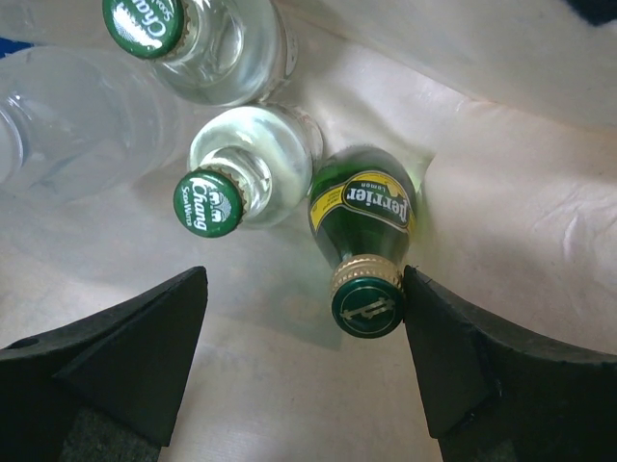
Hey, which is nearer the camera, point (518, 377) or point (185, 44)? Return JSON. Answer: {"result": "point (518, 377)"}
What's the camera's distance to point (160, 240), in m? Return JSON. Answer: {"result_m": 0.217}
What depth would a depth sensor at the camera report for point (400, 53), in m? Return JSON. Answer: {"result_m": 0.254}
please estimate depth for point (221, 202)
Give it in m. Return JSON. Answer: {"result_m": 0.141}
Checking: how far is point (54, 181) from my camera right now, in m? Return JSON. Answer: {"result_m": 0.144}
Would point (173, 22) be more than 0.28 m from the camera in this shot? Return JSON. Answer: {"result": false}
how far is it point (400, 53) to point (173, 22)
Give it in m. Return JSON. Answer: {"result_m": 0.176}
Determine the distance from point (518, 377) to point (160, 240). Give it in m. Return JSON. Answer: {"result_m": 0.199}
